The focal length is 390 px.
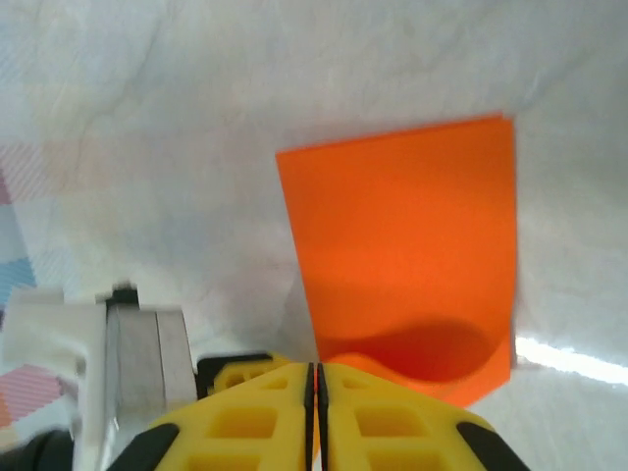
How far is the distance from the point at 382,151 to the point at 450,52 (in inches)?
1.62

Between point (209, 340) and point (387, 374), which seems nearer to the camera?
point (387, 374)

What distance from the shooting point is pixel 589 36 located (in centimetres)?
10.2

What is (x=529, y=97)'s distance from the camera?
0.375 feet

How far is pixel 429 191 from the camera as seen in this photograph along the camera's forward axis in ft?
0.47

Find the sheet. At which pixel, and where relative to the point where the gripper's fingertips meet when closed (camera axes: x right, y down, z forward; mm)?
(402, 246), offset (36, -31, 63)

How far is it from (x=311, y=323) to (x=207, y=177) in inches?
4.11

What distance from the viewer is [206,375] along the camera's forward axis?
0.18 m

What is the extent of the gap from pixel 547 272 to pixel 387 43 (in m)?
0.10

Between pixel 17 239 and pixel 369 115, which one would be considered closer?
pixel 369 115

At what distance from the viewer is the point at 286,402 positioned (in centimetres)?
6.9

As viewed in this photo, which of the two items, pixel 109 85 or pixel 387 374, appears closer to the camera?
pixel 387 374

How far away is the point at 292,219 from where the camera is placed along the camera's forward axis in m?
0.19

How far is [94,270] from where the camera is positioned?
0.40 m

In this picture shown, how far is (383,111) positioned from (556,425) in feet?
0.42

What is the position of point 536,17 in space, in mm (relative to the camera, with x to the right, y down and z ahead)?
(64, -62, 108)

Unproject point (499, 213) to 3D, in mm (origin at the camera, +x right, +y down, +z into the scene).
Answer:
(64, -8, 129)

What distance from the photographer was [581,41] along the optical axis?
0.10m
